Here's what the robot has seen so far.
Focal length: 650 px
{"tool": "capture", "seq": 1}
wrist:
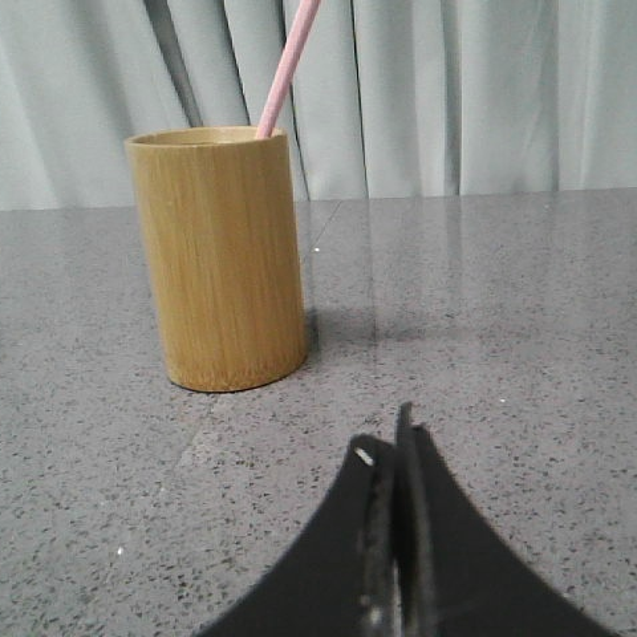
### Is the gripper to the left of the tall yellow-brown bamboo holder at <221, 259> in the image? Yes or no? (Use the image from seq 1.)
no

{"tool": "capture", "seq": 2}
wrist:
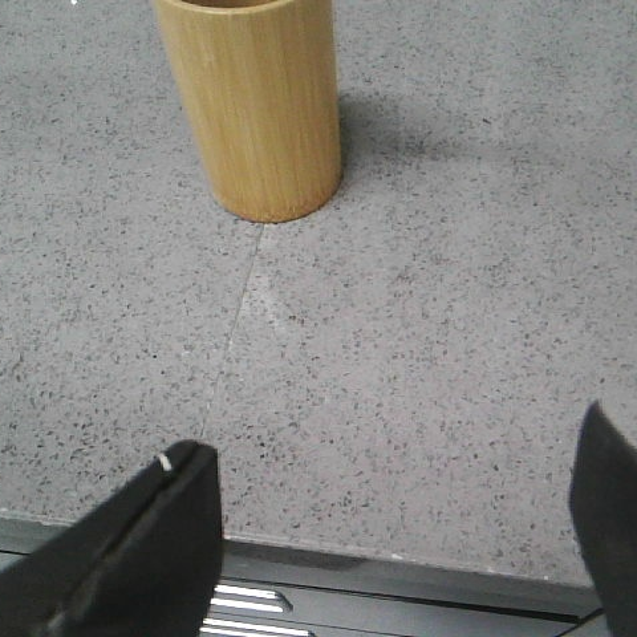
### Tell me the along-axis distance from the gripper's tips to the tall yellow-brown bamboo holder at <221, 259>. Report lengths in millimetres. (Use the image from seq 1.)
211 millimetres

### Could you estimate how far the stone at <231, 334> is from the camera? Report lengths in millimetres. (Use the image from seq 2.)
336 millimetres

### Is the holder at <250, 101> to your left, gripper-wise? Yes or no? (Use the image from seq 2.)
yes

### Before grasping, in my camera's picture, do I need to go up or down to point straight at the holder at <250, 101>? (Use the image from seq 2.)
up

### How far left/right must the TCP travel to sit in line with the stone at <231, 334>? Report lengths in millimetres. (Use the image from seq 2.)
81 millimetres left

